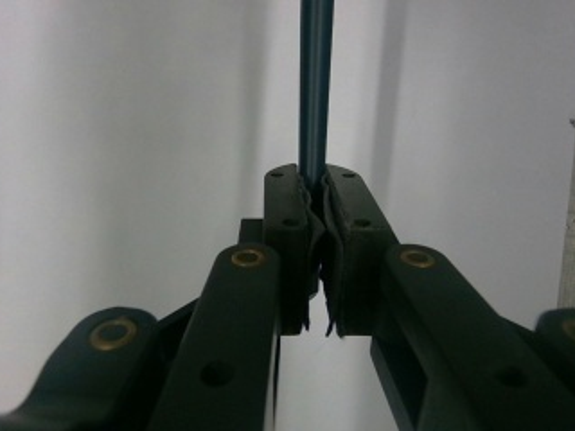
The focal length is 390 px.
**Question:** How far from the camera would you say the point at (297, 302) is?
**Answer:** The point at (297, 302) sits about 8 centimeters away.

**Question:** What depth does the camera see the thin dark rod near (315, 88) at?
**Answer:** 9 centimeters or so.

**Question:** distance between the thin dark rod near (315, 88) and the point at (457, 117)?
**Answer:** About 9 centimeters apart.

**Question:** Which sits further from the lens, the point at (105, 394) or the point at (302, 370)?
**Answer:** The point at (302, 370) sits farther back.

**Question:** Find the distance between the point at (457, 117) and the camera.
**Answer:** The camera is 16 centimeters from the point at (457, 117).

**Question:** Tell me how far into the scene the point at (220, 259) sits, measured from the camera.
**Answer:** The depth is 8 centimeters.

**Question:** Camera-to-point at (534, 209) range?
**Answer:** Roughly 15 centimeters from the viewpoint.

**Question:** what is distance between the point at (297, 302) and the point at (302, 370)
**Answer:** Estimated: 8 centimeters.

